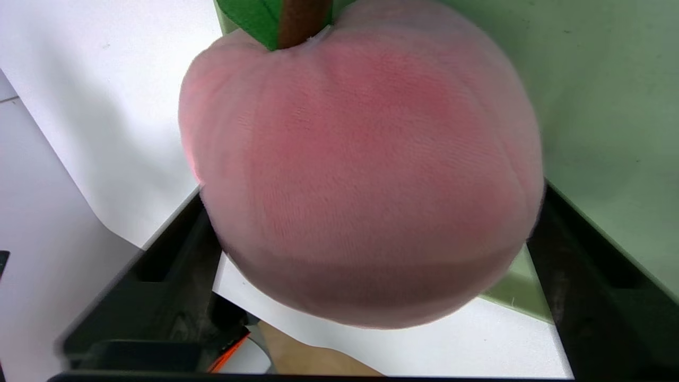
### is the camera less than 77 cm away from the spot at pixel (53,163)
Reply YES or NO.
YES

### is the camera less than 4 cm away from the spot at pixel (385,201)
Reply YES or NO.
NO

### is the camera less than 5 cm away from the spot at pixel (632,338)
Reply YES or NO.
NO

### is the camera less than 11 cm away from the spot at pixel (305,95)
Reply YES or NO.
YES

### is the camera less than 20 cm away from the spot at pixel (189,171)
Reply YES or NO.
NO

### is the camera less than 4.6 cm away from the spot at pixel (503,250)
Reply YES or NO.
NO

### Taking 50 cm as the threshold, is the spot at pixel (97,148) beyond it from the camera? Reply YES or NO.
NO

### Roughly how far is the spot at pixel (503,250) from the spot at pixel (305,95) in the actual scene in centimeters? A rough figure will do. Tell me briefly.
Close to 6 cm.

